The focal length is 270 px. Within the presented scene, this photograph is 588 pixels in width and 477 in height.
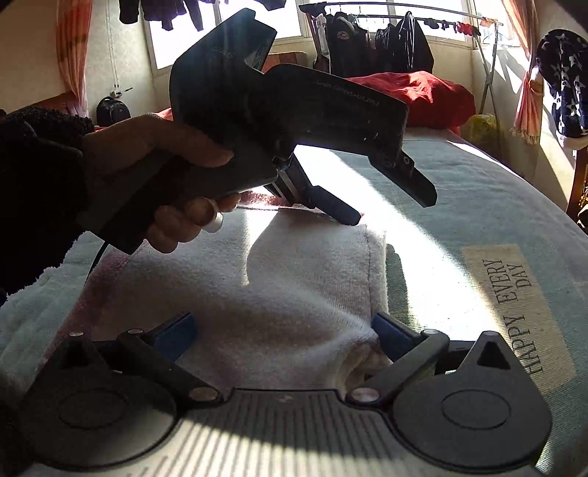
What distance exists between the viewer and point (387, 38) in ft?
4.911

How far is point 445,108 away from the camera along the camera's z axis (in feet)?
2.045

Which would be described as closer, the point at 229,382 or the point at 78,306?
the point at 229,382

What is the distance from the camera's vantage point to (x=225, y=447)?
41 mm

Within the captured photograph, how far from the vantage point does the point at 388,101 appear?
0.381 ft

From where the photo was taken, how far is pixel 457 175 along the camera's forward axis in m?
0.367

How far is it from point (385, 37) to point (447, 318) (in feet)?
7.479

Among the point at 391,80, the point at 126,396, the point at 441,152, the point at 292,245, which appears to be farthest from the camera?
the point at 391,80

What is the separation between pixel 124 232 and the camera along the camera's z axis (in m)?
0.148

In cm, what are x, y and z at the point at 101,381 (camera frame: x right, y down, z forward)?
(-4.7, 3.3, 5.2)

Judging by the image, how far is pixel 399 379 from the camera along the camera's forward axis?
2.46 inches

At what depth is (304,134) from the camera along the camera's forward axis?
146 mm

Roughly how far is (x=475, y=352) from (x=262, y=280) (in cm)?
13.2

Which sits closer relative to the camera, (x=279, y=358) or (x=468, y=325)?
(x=279, y=358)

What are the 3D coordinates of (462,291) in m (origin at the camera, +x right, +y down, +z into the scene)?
(0.139, 0.031, 0.181)

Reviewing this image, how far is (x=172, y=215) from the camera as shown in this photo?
15.2cm

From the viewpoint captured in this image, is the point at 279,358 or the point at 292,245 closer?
the point at 279,358

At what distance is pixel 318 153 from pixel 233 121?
1.317 ft

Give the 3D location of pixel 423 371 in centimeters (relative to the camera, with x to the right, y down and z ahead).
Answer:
(4.1, 3.5, 6.7)

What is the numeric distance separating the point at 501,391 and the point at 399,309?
0.141 metres

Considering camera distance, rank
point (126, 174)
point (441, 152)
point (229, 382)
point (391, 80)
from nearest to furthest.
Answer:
point (229, 382), point (126, 174), point (441, 152), point (391, 80)

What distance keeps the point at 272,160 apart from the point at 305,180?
0.071m

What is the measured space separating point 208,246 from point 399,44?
2.169 m
